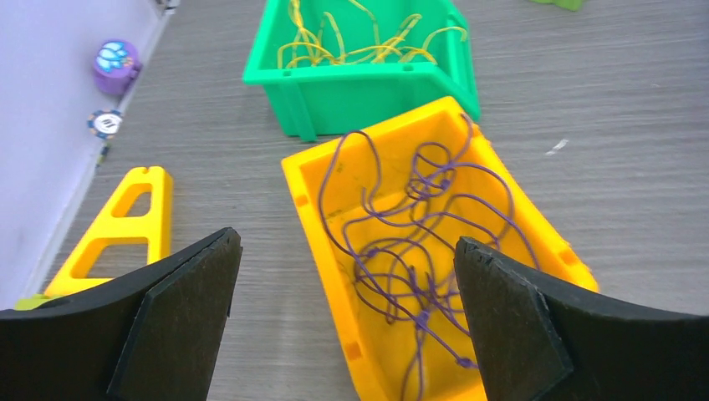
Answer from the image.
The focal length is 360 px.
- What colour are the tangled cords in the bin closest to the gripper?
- Those cords are purple.
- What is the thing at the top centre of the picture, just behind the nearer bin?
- It's a plastic bin with some tangled cords inside.
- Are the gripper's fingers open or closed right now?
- The gripper is open, with a wide gap between its two fingers.
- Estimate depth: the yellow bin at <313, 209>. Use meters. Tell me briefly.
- Roughly 0.207 m.
